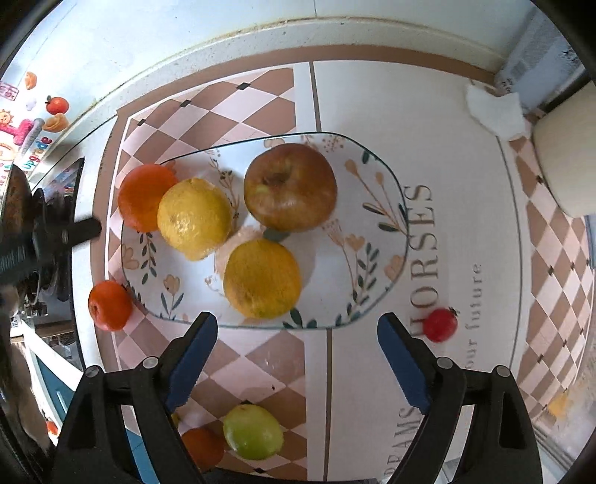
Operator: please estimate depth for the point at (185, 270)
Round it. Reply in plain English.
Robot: Seen from the camera, the point at (185, 270) lies at a depth of 21 cm.
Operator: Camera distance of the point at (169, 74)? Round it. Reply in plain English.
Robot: Along the camera's viewing axis, the point at (169, 74) is 22 cm out.
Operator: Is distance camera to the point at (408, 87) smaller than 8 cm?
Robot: No
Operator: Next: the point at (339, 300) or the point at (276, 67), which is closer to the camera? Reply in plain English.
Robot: Looking at the point at (339, 300) and the point at (276, 67), what sits nearer the lens is the point at (339, 300).
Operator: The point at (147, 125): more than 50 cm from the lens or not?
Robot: No
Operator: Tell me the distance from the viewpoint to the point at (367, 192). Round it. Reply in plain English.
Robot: As far as I can tell, the point at (367, 192) is 18 cm from the camera.
